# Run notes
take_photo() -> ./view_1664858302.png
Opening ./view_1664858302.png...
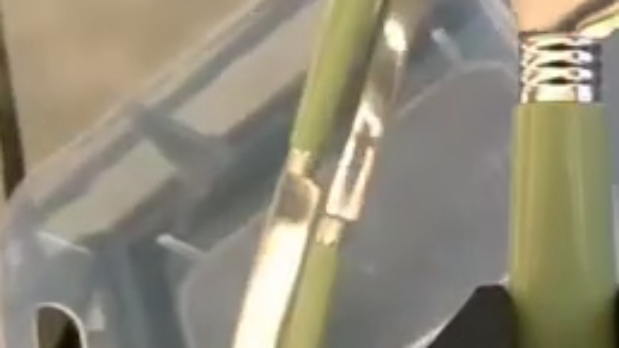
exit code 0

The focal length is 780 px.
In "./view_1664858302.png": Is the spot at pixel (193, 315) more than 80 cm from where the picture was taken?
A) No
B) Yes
A)
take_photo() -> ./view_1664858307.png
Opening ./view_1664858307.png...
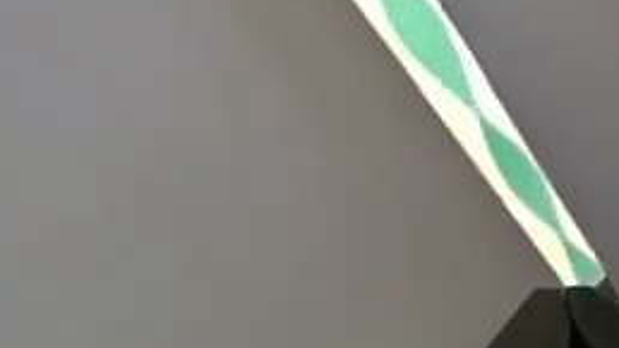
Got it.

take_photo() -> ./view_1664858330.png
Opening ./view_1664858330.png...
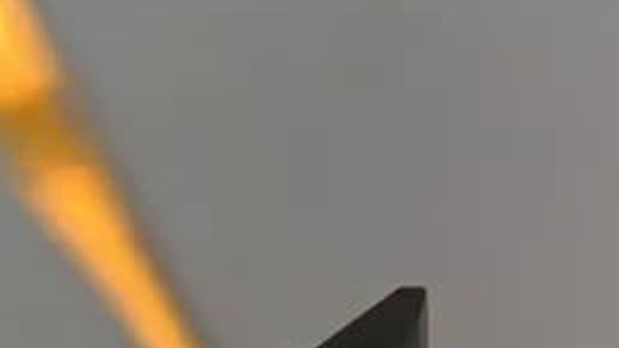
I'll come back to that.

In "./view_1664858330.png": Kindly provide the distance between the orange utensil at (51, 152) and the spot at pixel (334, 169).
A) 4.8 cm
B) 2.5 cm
A)
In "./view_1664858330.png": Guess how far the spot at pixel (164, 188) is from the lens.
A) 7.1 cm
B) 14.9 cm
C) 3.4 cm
B)
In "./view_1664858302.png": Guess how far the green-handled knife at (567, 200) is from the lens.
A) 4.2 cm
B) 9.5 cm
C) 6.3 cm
B)
